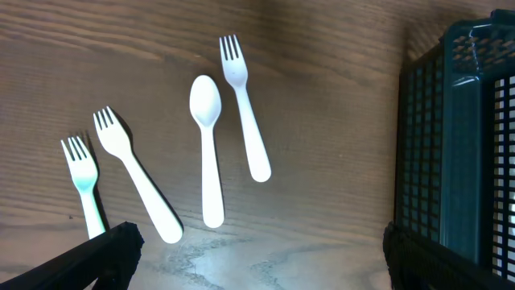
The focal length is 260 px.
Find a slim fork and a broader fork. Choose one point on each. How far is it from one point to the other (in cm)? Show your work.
Slim fork: pixel (245, 113), depth ≈ 28.5 cm
Broader fork: pixel (132, 174), depth ≈ 27.4 cm
Gap across the image ≈ 13.5 cm
Depth gap = 28.5 - 27.4 = 1.1 cm
Distance = sqrt(gap across the image^2 + depth gap^2) = sqrt(13.5^2 + 1.1^2) = 13.5 cm
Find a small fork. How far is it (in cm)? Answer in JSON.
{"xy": [80, 174], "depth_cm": 26.7}
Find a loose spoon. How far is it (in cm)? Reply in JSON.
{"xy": [208, 149], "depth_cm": 28.3}
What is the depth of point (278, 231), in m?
0.286
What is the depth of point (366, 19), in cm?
30.5
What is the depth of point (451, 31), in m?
0.219
